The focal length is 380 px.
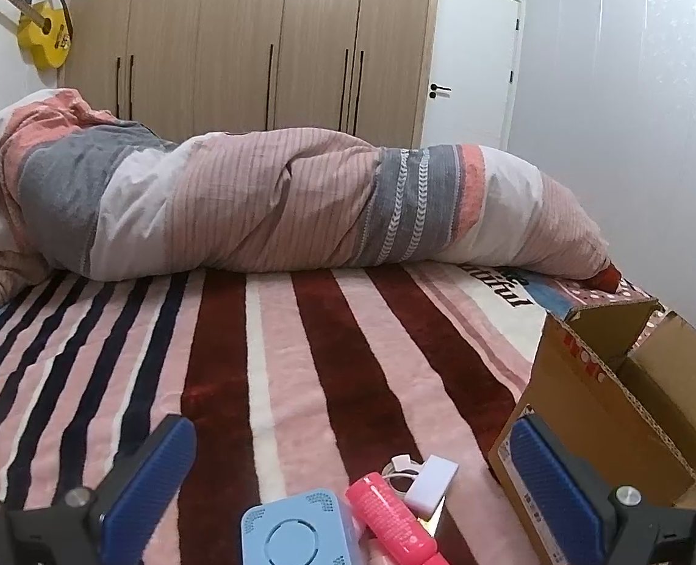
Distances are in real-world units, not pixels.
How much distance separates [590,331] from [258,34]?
206.5cm

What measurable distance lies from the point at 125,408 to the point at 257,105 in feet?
6.152

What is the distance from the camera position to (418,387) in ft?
1.284

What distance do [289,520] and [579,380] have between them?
0.709ft

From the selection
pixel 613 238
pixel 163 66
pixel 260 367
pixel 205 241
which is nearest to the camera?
pixel 260 367

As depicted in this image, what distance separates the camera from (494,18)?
7.422ft

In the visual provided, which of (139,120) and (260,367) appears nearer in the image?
(260,367)

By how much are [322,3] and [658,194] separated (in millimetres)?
2097

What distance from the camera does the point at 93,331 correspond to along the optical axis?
0.461 metres

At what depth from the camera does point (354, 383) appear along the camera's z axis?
15.61 inches

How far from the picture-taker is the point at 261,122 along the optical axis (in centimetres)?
188.6

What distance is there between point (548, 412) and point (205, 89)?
6.835 ft

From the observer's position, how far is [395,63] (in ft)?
6.156

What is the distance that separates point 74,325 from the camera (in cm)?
46.5

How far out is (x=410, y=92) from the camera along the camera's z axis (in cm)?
198.6

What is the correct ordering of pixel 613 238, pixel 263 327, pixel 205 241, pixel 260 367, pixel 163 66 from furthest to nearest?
pixel 613 238 > pixel 163 66 > pixel 205 241 > pixel 263 327 > pixel 260 367

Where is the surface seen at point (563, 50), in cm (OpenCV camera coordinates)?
(152.6, -170.6, 197.2)

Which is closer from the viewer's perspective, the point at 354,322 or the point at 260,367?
the point at 260,367

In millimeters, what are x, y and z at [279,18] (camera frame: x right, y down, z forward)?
(-370, -1423, 1615)

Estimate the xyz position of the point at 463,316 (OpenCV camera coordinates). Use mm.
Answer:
(174, 50, 544)

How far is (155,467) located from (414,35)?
2.326 m

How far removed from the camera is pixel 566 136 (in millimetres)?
2144

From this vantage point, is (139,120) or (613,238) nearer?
(139,120)
